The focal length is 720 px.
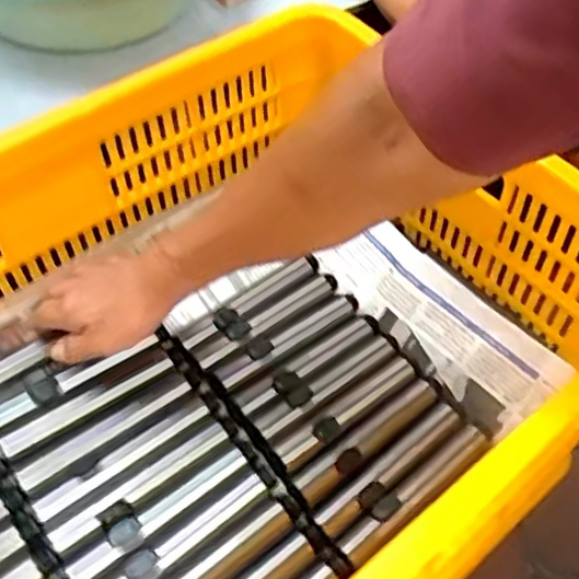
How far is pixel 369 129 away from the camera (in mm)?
350

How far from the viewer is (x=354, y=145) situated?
0.358 m

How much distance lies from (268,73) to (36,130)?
0.219 meters

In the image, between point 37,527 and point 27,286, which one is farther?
point 27,286

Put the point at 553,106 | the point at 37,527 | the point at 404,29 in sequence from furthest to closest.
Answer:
the point at 37,527
the point at 404,29
the point at 553,106

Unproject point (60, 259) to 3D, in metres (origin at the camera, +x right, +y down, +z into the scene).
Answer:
(-0.207, -0.028, 0.663)

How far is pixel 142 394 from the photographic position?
0.588 meters

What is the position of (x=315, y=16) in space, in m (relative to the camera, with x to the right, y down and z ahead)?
(0.024, -0.254, 0.653)

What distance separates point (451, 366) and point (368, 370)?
2.73 inches

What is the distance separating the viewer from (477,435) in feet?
1.835

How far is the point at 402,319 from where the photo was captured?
0.633 metres

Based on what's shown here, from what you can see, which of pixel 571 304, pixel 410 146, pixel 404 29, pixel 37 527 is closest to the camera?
pixel 404 29

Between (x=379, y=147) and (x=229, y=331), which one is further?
(x=229, y=331)

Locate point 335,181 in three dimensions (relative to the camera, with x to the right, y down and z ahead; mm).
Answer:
(24, -57, 375)

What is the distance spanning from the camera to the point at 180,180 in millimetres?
693

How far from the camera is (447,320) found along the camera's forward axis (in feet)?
1.992

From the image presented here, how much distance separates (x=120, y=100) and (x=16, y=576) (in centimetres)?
35.5

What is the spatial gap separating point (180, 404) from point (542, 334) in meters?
0.315

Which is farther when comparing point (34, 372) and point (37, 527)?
point (34, 372)

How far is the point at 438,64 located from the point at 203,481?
366 mm

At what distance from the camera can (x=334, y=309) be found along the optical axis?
638mm

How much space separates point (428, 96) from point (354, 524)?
13.22 inches

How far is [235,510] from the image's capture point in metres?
0.530
